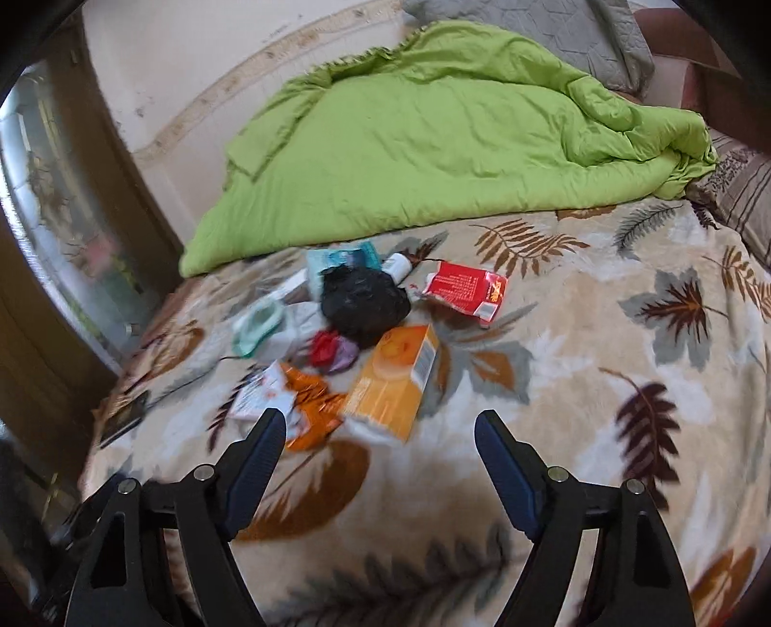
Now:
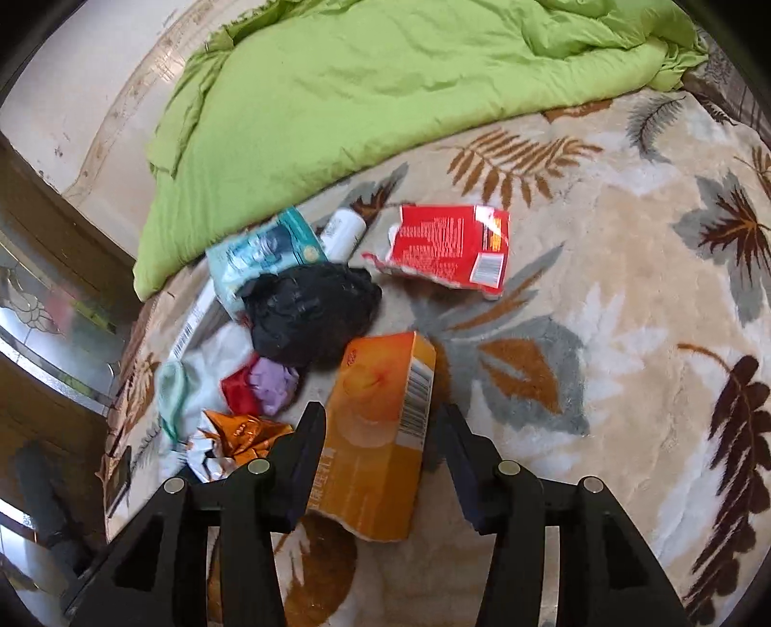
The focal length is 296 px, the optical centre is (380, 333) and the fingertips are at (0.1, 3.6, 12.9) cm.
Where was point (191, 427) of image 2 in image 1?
[273, 355]
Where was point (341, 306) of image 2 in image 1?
[382, 298]
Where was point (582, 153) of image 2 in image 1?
[568, 247]
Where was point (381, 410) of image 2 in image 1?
[402, 360]
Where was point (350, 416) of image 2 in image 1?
[383, 363]
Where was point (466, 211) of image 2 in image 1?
[480, 273]
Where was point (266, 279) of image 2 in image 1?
[343, 269]
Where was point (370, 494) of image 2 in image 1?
[390, 401]
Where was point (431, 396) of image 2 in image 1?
[432, 363]
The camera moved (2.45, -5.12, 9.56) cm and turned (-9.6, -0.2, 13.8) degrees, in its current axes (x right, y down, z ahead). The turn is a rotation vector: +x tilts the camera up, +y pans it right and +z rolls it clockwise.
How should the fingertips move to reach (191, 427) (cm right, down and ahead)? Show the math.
Same point in image 1: (273, 355)
Lens distortion: too large to triangulate
Depth ≈ 15.5 cm
Right of the camera ≈ -12.2 cm
Down from the camera ≈ 6.0 cm
Offset = (right, down, depth) - fingertips = (-12.2, 6.0, 15.5) - (0.1, 3.6, 12.9) = (-12.3, 2.4, 2.6) cm
Would the fingertips close on that exact spot? no
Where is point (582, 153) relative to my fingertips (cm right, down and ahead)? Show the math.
Same point in image 1: (568, 247)
Lens distortion: too large to triangulate
Depth ≈ 15.7 cm
Right of the camera ≈ 15.6 cm
Down from the camera ≈ -13.9 cm
Offset = (right, down, depth) - fingertips = (15.6, -13.9, 15.7) - (0.1, 3.6, 12.9) = (15.5, -17.5, 2.8) cm
Would the fingertips close on that exact spot? no
